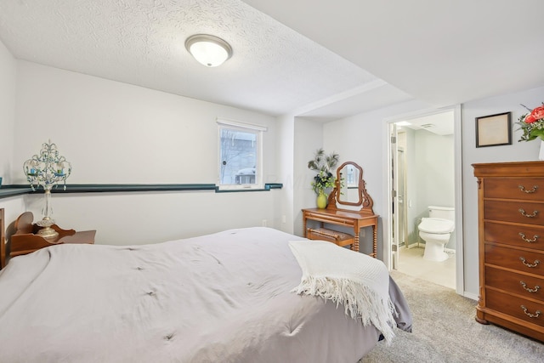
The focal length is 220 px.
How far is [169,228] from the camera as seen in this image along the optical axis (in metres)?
2.73

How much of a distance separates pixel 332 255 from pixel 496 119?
85.3 inches

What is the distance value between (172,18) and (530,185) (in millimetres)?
2846

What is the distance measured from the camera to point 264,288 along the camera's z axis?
3.93 feet

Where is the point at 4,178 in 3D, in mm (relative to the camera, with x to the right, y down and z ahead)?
(-2186, -21, 1839)

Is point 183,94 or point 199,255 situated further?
point 183,94

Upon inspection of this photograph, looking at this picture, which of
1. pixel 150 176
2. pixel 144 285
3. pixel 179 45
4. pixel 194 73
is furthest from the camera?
pixel 150 176

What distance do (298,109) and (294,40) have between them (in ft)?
5.41

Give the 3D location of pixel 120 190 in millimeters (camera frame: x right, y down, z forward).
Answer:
(-1645, 92, 2438)

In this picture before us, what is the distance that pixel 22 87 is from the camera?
203cm

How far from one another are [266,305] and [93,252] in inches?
51.6

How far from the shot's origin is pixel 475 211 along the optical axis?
229 cm

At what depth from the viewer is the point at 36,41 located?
1743 millimetres

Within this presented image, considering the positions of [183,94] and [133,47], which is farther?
[183,94]

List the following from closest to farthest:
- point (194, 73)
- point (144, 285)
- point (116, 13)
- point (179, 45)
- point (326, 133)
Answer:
point (144, 285), point (116, 13), point (179, 45), point (194, 73), point (326, 133)

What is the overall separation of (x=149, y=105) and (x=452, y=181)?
4861mm

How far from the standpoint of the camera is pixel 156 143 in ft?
8.80

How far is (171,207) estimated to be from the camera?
2.76 meters

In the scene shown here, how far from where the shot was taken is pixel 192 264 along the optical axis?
150 cm

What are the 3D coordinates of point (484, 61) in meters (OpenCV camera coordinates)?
(1.45, -0.82, 1.53)

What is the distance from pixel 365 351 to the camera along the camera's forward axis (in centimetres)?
117

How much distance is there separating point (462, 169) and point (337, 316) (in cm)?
227

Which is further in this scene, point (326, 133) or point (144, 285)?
point (326, 133)
